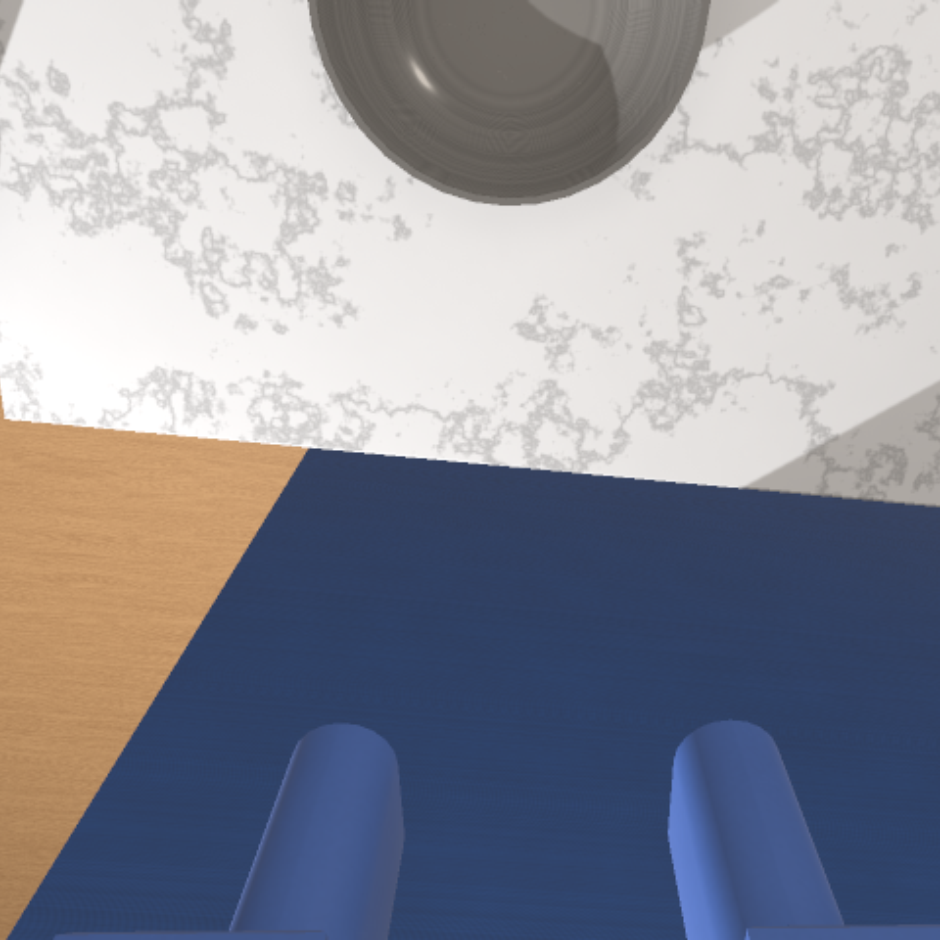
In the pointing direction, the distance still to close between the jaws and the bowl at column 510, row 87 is 0.315 metres.
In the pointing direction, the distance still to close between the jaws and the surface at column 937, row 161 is 0.320 metres.
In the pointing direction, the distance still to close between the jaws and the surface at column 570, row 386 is 0.318 metres.
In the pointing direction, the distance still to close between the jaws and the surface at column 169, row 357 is 0.317 metres.
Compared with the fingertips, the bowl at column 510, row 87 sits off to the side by 0.009 metres left.
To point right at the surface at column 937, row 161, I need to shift 0.181 metres right and 0.052 metres up.
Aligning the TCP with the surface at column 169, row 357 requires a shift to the left.
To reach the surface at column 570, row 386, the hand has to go right.
